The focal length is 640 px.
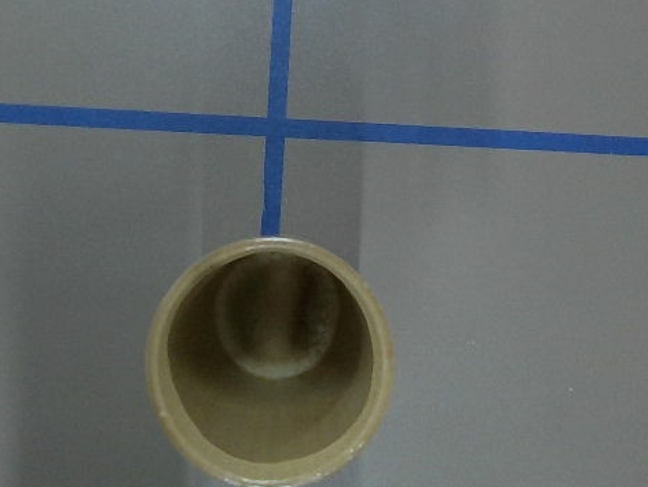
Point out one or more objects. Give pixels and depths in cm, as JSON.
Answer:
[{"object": "tan cup", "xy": [271, 379], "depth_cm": 32.8}]

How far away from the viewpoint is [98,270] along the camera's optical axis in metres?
0.333

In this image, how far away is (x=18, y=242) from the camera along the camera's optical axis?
330mm

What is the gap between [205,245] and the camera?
13.17 inches

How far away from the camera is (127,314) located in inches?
13.17

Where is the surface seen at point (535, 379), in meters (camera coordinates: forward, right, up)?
(0.348, 0.114, -0.073)

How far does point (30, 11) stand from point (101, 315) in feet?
0.538

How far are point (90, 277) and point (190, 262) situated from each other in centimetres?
5.3

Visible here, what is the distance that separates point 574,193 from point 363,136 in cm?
11.8

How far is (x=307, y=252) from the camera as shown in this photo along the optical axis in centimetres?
20.8

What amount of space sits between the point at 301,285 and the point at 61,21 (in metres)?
0.188

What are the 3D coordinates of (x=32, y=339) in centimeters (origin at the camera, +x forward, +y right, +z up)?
(33.3, -15.2, -5.0)

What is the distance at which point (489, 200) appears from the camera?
34.2cm

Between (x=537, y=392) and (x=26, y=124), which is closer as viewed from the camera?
(x=26, y=124)

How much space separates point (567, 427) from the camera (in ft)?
1.150

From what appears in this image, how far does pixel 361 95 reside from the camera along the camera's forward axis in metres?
0.336

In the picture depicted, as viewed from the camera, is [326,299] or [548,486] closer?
[326,299]
